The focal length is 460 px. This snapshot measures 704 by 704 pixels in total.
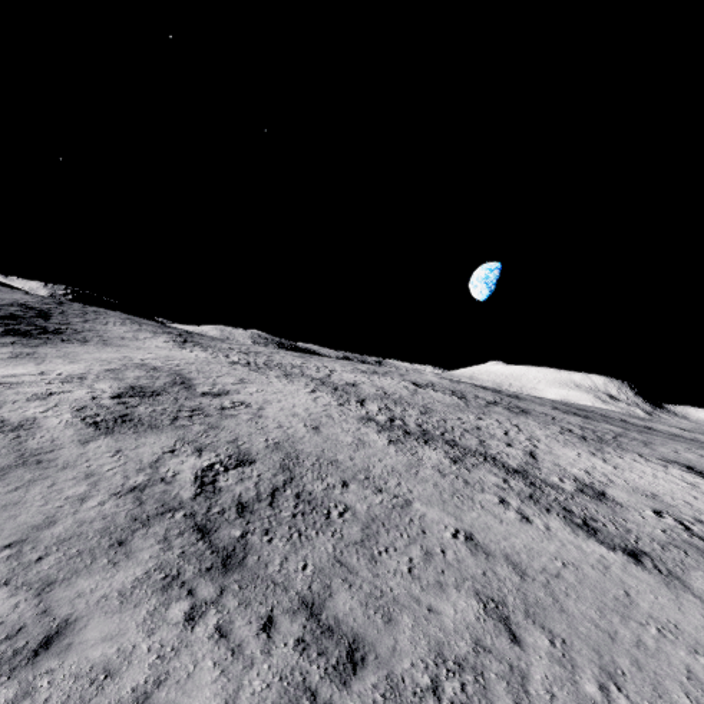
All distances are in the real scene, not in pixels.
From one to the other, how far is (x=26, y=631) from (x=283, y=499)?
8.48 metres

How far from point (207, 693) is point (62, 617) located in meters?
3.47

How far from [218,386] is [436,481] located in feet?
65.3

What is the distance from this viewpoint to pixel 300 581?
36.8ft

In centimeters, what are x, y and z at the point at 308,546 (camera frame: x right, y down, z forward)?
(-127, 576, 1291)

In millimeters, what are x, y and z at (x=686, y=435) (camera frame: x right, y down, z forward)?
(53724, 13928, 74369)

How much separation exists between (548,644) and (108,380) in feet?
95.9

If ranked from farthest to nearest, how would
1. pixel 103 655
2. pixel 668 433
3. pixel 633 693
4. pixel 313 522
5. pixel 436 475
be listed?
pixel 668 433, pixel 436 475, pixel 313 522, pixel 633 693, pixel 103 655

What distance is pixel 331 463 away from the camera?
20.4m

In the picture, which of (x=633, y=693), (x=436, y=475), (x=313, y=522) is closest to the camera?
(x=633, y=693)

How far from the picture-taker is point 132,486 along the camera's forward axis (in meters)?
14.6

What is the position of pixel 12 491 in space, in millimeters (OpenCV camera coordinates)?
(-9947, 4135, 12862)

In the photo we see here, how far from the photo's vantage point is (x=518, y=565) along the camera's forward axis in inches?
551

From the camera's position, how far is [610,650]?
34.9 feet

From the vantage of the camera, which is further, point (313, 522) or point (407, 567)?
point (313, 522)

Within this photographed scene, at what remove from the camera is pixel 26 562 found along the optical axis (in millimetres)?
9949

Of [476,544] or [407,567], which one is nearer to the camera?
[407,567]

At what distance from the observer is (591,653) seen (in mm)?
10429

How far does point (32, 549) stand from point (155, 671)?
16.4 feet

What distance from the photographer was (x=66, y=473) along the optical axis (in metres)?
14.6

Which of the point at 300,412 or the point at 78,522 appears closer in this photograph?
the point at 78,522

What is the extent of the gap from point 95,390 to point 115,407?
4374 mm

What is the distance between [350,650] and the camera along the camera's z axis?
9.18 meters
